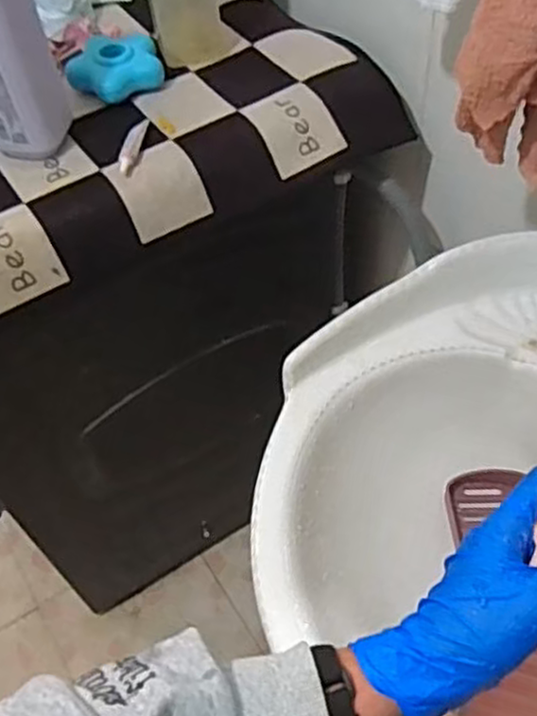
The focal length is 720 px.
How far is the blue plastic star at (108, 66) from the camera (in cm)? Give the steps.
Endpoints: (63, 70), (165, 70)
Real size ≈ 11.1 cm
Apparent size = 165 − 63 = 102 px
Distance = focal length × real size / apparent size = 720 × 11.1 / 102 = 78.4 cm
